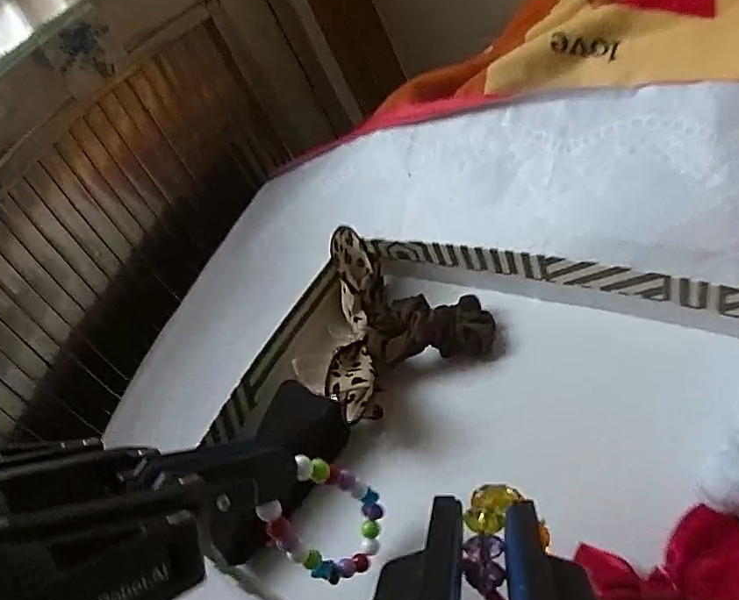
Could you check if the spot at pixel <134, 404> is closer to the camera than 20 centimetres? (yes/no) no
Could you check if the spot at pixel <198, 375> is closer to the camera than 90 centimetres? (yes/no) yes
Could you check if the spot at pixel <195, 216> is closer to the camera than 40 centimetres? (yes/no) no
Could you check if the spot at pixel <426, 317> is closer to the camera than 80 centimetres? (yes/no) yes
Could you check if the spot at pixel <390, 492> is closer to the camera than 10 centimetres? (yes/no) no
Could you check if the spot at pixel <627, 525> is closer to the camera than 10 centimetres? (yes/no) no
